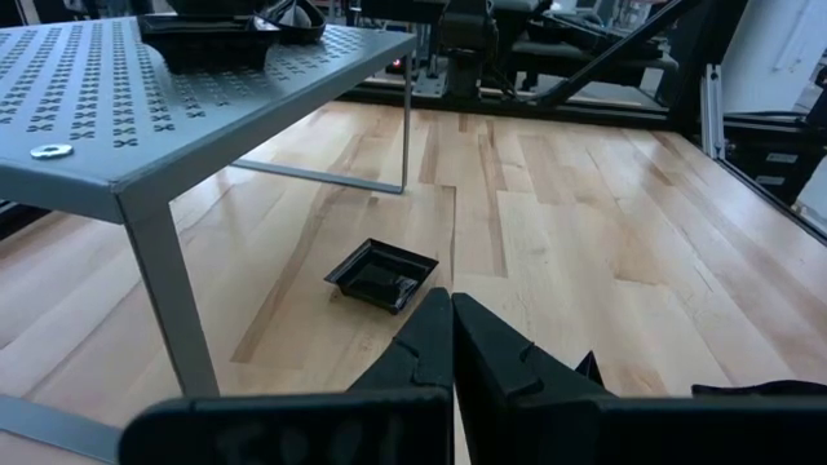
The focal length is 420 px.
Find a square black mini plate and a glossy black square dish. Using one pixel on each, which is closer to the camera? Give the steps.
Square black mini plate: at (380, 275), depth ≈ 35.1 cm
Glossy black square dish: at (202, 43), depth ≈ 23.5 cm
Comparison: 23.5 < 35.1
Answer: glossy black square dish
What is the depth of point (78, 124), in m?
0.15
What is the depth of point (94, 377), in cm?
25.1
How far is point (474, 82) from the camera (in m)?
0.81
